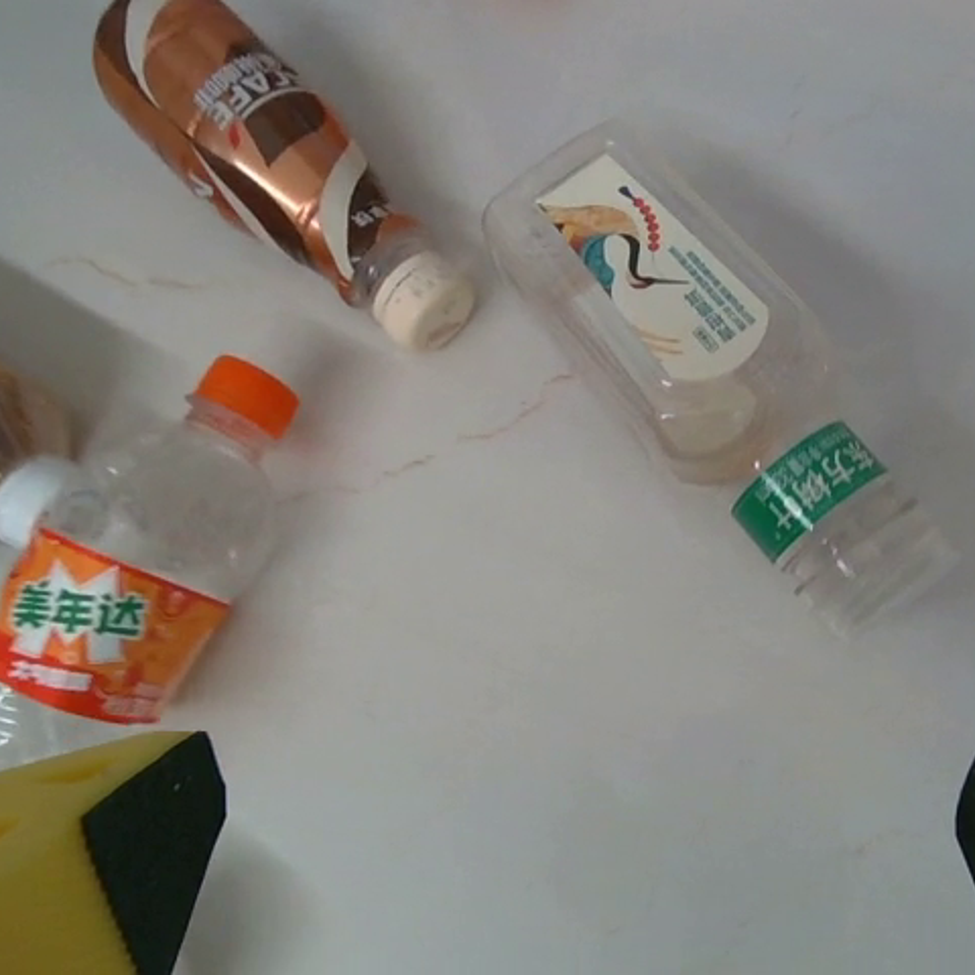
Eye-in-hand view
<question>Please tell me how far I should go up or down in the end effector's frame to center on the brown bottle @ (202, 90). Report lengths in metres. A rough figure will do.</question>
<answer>up by 0.07 metres</answer>
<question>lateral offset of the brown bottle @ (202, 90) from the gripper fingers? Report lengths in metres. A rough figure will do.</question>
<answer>left by 0.13 metres</answer>
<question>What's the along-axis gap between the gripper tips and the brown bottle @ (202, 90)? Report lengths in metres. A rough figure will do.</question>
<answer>0.23 metres</answer>
